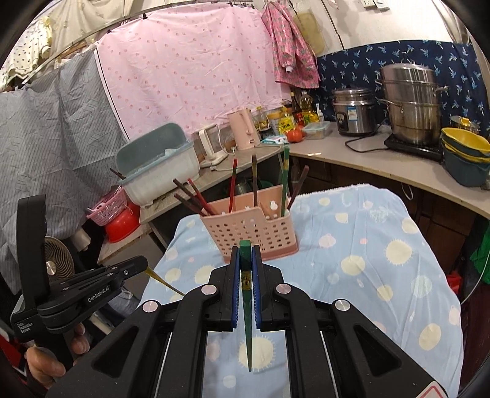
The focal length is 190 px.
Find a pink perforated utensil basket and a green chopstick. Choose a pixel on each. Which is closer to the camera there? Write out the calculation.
Pink perforated utensil basket: pixel (274, 235), depth ≈ 39.9 cm
Green chopstick: pixel (284, 173), depth ≈ 31.5 cm
Comparison: 31.5 < 39.9
Closer: green chopstick
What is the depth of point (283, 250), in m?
0.420
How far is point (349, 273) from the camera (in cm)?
31.4
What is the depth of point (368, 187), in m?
0.488
